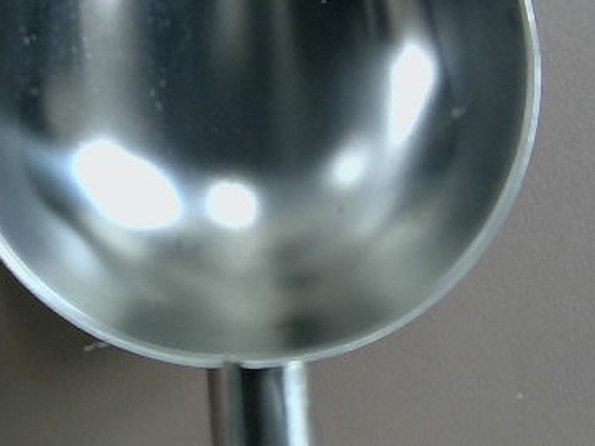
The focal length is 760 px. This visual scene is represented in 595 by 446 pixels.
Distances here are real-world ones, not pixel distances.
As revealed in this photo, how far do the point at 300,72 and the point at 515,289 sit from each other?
0.07m

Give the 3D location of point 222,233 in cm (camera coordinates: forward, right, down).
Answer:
(13.6, -1.4, 0.2)

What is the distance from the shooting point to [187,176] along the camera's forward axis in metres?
0.14

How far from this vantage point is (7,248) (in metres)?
0.12

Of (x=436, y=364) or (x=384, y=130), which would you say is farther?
(x=436, y=364)

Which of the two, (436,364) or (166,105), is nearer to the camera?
(166,105)

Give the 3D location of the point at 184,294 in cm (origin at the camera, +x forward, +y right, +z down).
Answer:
(12.9, -1.9, 1.2)

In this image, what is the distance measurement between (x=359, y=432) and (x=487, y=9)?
9.8cm

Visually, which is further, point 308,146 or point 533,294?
point 533,294

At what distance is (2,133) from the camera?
0.12 m

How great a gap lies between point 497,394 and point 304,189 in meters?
0.08

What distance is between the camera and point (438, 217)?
139 millimetres

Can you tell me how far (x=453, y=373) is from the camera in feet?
0.59

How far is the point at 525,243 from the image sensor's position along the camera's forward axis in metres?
0.18

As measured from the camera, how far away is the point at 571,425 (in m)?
0.19

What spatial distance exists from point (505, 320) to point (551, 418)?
0.03 metres

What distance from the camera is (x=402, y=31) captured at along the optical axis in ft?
0.46

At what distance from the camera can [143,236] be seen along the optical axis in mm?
132

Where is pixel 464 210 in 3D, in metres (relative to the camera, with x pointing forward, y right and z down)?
(0.138, 0.029, -0.002)

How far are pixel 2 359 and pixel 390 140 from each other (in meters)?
0.10

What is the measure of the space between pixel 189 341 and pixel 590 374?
106mm
